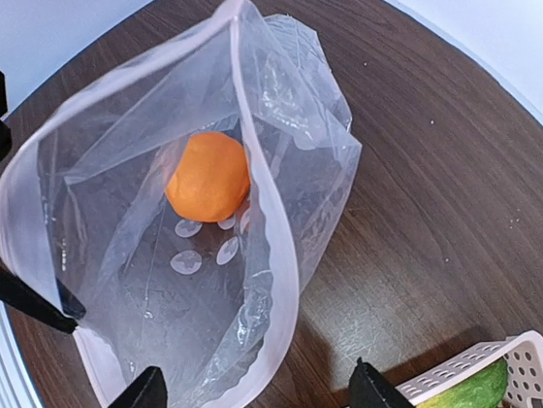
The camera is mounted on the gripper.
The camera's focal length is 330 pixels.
Say right or left: where is the bag at (x=193, y=299) relative to the gripper jaws in the photo?

left

For the basket at (x=525, y=351) to reach the bag at (x=193, y=299), which depth direction relative to the camera is needed: farther or closer?

farther

answer left or right: which way must the basket at (x=525, y=351) move to be horizontally centred in the image?

left

